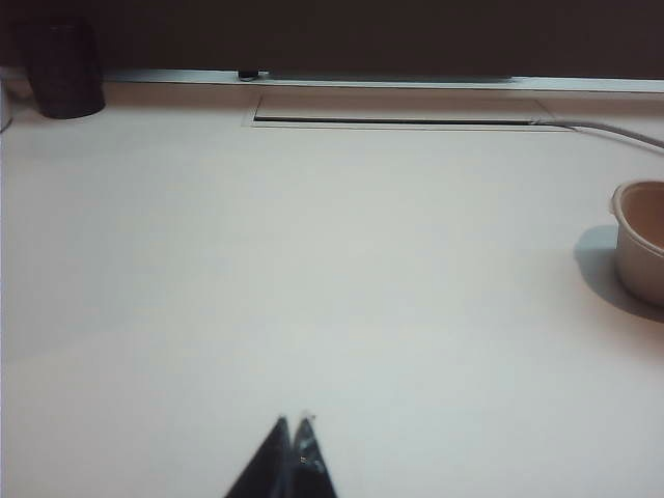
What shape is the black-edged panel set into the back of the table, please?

Long, narrow rectangle

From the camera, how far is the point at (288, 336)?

0.281 m

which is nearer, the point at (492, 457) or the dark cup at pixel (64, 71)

The point at (492, 457)

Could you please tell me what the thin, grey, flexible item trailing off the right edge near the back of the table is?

It appears to be a cable.

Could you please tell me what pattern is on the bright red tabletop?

The tabletop is actually plain and whitish.

